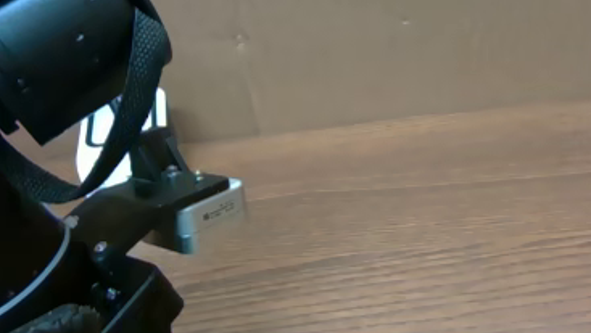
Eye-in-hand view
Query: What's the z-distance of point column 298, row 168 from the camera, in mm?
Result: Approximately 562mm.
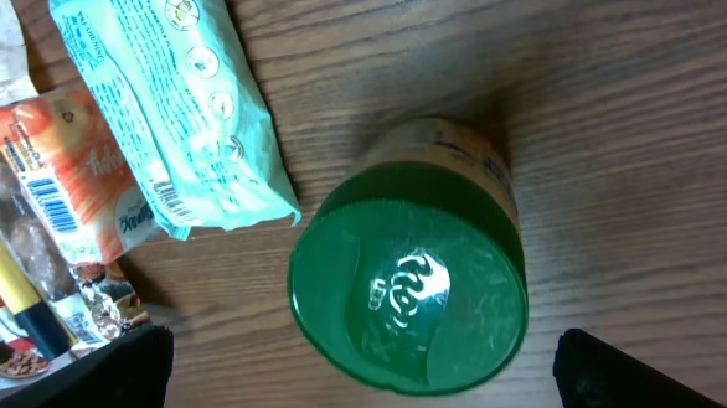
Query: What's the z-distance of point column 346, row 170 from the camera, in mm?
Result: Approximately 187mm.
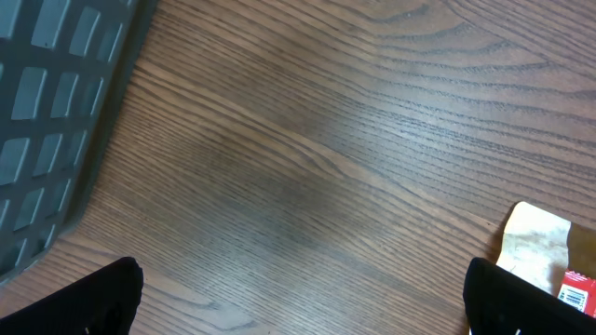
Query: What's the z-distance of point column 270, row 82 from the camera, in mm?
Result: Approximately 229mm.
